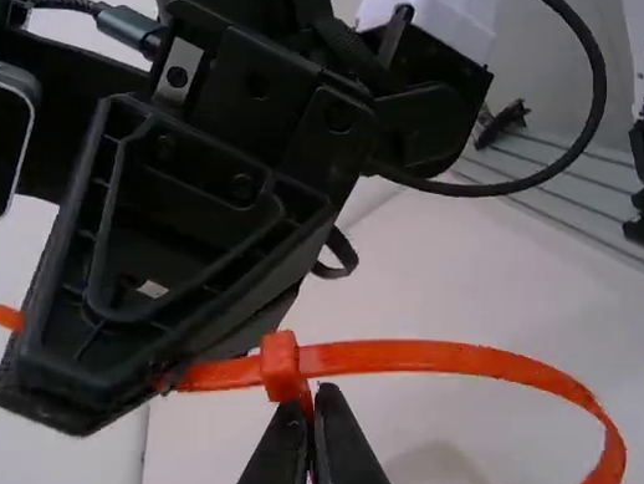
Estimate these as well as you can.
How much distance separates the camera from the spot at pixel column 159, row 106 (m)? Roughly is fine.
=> 0.13m
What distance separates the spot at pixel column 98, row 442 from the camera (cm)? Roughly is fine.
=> 68cm
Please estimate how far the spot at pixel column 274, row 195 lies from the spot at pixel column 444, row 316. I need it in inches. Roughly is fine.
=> 21in
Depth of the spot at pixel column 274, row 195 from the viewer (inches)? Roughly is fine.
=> 5in
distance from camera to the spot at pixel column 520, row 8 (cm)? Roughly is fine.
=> 80cm
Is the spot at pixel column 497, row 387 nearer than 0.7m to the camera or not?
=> yes
